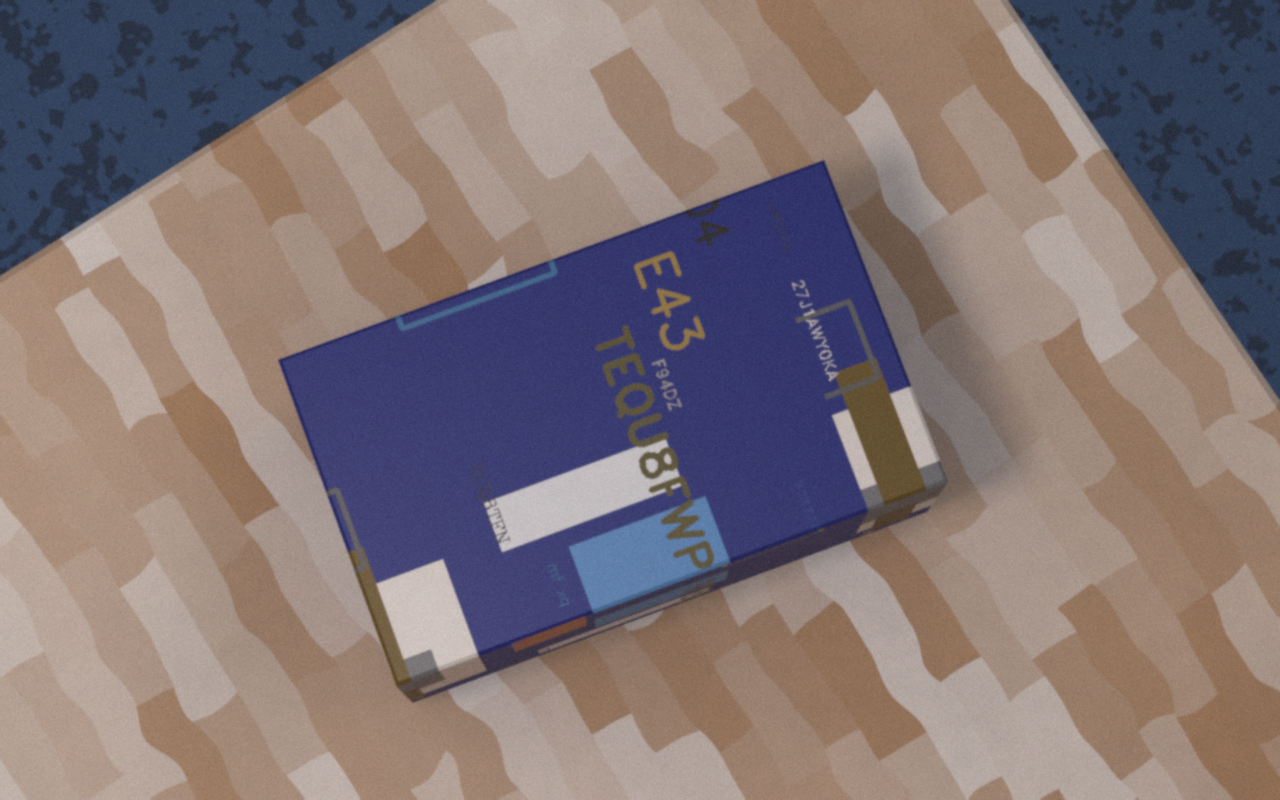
From this vantage point, how far off is the spot at pixel [550, 268]? (Unit: inches) Format: JSON
=> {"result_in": 32.4}
From this vantage point, how far off is the box located at [614, 432]? (Unit: inches) Format: JSON
=> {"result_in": 32.2}
From this vantage point, how far off is the spot at pixel [519, 159]? (Unit: inches) Format: JSON
=> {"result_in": 35.1}
